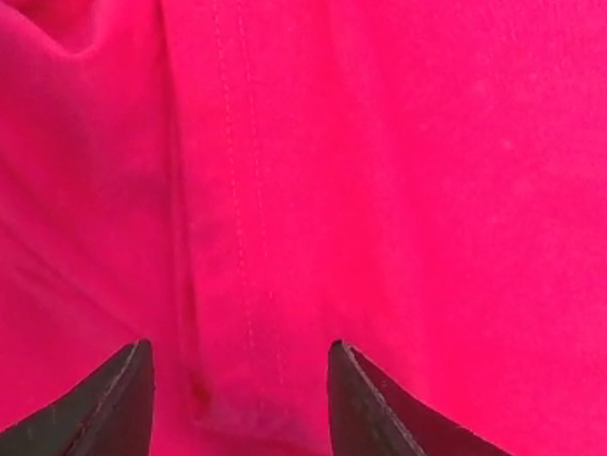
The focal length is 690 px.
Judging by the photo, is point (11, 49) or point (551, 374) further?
point (551, 374)

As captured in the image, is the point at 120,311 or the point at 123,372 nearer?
the point at 123,372

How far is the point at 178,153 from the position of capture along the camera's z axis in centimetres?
18.6

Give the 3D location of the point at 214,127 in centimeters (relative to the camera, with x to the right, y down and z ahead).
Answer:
(-2.4, -2.7, 18.5)

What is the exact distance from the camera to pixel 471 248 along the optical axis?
0.652 ft

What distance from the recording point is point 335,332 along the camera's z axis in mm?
187

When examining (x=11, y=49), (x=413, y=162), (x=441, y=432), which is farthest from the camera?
(x=413, y=162)

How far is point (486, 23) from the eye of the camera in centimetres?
19.9

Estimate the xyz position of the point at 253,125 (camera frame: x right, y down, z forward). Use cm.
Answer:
(-1.4, -2.7, 18.7)

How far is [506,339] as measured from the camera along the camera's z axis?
0.199 metres

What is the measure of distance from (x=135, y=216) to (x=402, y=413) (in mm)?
109

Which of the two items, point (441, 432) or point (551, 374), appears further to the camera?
point (551, 374)

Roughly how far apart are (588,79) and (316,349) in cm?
10.6

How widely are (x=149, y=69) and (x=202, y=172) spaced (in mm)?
30

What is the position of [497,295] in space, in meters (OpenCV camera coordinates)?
(0.054, 0.019, 0.199)

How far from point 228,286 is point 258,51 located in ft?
0.207

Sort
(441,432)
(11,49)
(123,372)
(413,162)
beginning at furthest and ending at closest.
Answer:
(413,162)
(11,49)
(123,372)
(441,432)

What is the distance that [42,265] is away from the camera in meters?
0.182

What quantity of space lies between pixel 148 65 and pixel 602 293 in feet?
0.462

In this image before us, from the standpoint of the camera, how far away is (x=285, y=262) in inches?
7.35

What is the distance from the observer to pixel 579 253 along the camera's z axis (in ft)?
0.659

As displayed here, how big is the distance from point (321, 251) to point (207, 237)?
0.101 ft

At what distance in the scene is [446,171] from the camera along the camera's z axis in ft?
0.652
